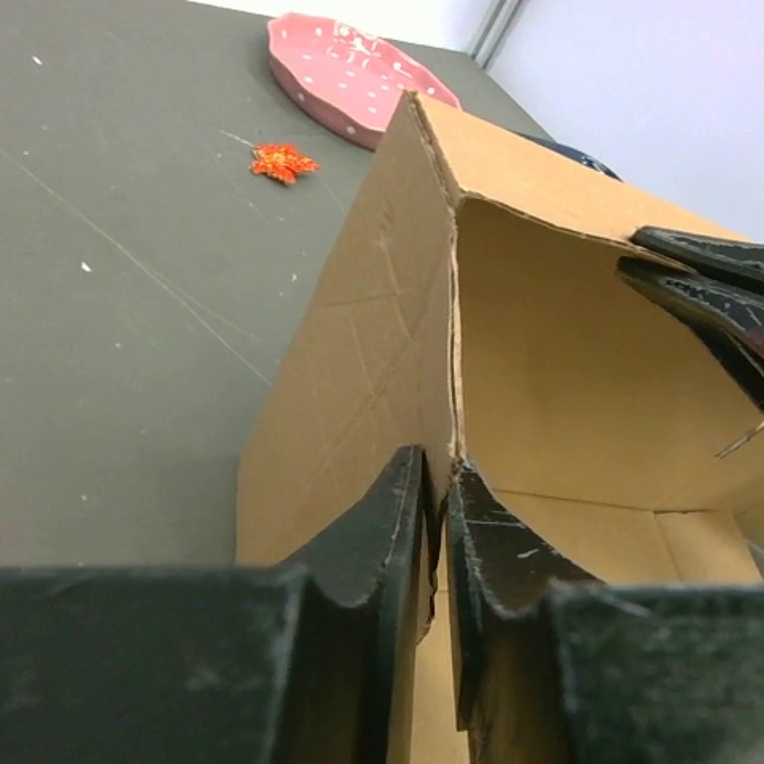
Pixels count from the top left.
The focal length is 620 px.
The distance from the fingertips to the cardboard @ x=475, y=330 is 3.7 inches.
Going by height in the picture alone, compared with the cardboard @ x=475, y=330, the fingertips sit lower.
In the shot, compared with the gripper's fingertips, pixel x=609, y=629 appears lower.
